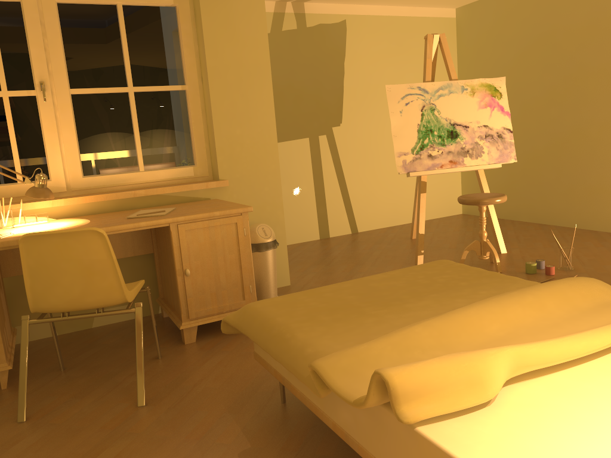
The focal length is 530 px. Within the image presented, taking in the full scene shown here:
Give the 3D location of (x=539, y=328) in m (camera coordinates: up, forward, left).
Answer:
(-0.32, 1.68, -0.74)

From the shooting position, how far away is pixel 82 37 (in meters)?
3.29

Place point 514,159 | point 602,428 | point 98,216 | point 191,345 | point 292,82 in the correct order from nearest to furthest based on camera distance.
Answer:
point 602,428, point 191,345, point 98,216, point 514,159, point 292,82

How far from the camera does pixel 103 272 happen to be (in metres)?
2.30

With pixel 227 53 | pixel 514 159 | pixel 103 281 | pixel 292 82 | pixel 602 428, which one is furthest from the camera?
pixel 292 82

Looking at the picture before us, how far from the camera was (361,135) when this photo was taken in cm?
573

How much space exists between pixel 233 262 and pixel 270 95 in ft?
4.42

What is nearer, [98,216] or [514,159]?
[98,216]

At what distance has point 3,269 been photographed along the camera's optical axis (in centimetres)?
305

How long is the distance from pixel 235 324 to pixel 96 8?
7.70 feet

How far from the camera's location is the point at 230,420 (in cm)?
211

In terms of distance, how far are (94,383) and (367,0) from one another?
449cm

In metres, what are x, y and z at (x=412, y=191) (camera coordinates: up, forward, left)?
(0.44, 6.12, -1.23)

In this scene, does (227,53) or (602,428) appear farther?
(227,53)

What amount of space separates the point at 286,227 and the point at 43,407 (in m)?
3.36

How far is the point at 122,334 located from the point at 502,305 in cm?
231

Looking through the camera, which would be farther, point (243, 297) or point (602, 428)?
point (243, 297)

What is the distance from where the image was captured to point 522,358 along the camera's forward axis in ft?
4.49

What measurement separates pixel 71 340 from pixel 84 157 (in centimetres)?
114

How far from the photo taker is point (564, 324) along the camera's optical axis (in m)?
1.70

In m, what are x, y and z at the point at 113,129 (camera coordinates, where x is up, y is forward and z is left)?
(0.65, 3.44, 1.25)

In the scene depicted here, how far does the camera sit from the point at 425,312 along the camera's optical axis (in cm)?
190

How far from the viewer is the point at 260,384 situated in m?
2.39
